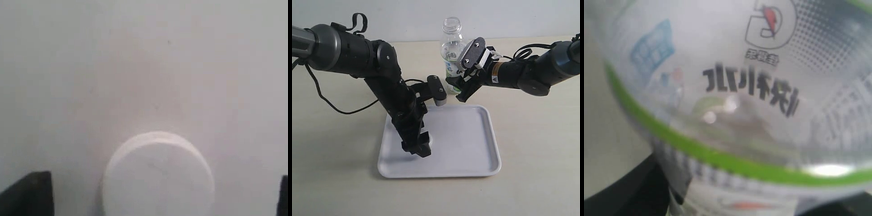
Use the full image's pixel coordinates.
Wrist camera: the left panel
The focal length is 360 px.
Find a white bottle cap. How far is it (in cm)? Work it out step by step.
Pixel: (158, 193)
Opposite edges: (101, 191), (215, 191)
Size in pixels = 215 − 101 = 114 px
Real size ≈ 3.9 cm
Depth = focal length × real size / size in pixels = 360 × 3.9 / 114 = 12.3 cm
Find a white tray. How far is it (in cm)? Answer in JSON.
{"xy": [154, 33], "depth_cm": 12.8}
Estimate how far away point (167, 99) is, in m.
0.130
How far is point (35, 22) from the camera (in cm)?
12.3
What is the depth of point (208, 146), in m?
0.133
